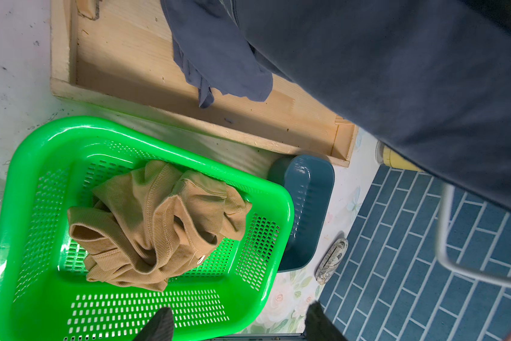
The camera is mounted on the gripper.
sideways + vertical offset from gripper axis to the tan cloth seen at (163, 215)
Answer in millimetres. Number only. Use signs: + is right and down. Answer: [-94, +50]
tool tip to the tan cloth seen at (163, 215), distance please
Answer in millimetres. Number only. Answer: 188
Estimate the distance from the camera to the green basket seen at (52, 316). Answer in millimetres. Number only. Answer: 252
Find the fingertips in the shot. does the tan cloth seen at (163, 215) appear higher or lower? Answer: higher
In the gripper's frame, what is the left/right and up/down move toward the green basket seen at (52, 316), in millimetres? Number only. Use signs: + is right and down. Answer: [-232, +152]
